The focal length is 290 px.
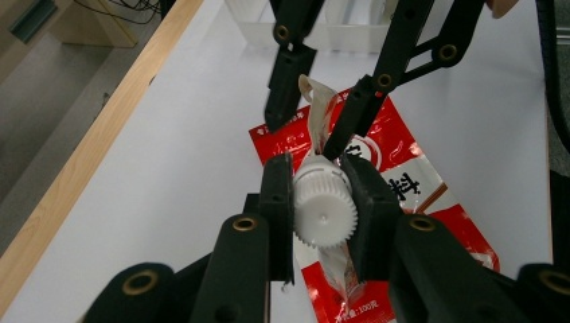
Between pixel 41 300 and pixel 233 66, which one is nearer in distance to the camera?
pixel 41 300

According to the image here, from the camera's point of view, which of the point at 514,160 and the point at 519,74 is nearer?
the point at 514,160

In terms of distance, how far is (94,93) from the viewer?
1.43 m

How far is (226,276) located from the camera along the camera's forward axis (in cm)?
5.6

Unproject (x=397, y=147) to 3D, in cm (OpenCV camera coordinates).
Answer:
(11.4, -1.4, 29.6)

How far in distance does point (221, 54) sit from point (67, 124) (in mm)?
1318

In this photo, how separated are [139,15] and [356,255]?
1.87 m

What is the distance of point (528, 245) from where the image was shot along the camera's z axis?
24.1 centimetres

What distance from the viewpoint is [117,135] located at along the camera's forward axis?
1.341 ft

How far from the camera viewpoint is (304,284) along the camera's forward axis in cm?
26.6

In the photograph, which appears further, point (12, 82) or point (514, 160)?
point (12, 82)

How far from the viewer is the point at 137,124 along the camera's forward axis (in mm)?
409

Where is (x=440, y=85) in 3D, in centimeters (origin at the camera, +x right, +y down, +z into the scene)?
(17.5, -8.6, 32.8)

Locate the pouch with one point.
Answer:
(321, 106)

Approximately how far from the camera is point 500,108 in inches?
11.83

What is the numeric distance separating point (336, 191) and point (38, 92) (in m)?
2.00

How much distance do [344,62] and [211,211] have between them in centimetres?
24.7

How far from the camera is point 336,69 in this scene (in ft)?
1.23
